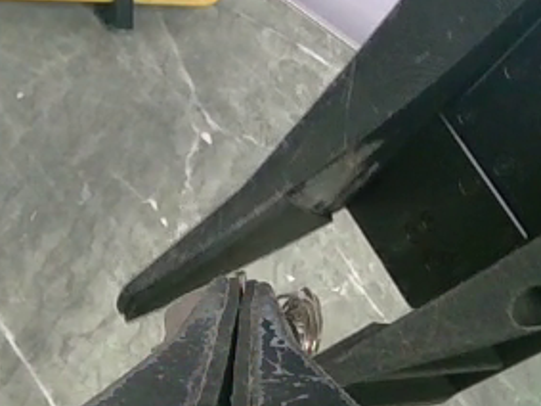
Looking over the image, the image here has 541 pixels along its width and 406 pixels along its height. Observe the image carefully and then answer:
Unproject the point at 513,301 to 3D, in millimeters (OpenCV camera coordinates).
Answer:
(49, 20, 150)

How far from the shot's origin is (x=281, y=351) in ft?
0.34

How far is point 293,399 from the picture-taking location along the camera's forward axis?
0.283 feet

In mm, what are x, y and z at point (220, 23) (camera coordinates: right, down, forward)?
(-42, -150, 630)

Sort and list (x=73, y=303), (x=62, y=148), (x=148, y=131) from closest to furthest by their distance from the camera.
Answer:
(x=73, y=303) → (x=62, y=148) → (x=148, y=131)

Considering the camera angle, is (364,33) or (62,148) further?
(364,33)

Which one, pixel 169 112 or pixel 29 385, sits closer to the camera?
pixel 29 385

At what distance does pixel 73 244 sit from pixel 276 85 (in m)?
0.23

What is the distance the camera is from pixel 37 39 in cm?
53.8

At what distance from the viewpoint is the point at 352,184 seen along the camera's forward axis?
0.611ft

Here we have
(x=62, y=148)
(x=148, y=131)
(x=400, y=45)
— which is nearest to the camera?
(x=400, y=45)

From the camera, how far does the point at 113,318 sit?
17.65 inches

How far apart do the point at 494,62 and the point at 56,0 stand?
0.47 meters

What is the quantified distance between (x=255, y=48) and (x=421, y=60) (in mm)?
487

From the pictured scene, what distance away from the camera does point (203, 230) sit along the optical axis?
0.556 feet

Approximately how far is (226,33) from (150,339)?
288 millimetres

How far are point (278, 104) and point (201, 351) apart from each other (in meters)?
0.52

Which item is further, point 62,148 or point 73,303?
point 62,148

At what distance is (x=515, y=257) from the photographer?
5.93 inches

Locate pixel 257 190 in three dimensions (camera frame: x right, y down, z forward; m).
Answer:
(-0.003, -0.003, 0.168)

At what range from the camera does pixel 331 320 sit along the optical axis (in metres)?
0.51

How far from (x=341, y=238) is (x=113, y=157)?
174 millimetres

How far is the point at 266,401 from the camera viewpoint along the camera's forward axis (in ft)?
0.28
